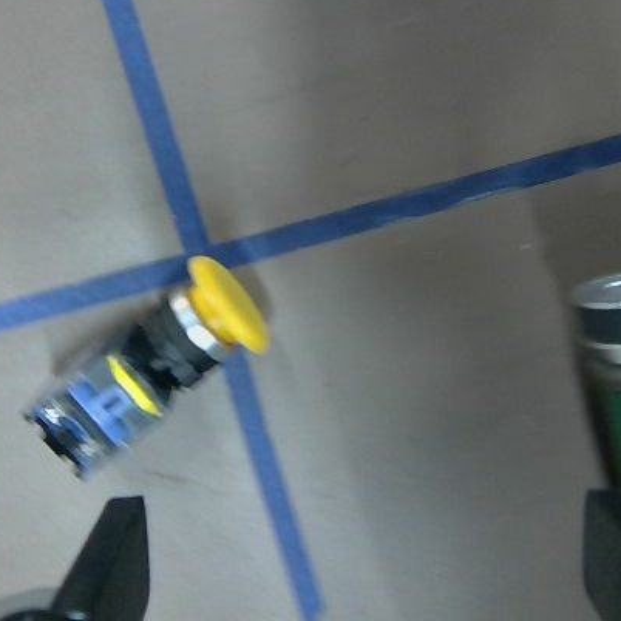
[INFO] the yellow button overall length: 4 cm.
